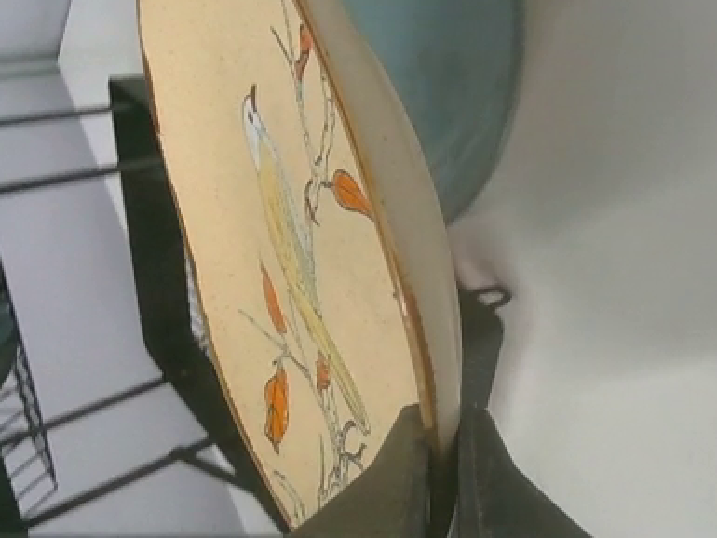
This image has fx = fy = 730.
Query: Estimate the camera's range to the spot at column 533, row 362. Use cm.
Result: 38.6
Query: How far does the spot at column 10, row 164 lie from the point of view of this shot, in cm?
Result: 97.0
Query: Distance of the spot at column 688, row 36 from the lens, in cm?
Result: 26.0
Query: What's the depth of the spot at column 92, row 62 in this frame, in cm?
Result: 86.1
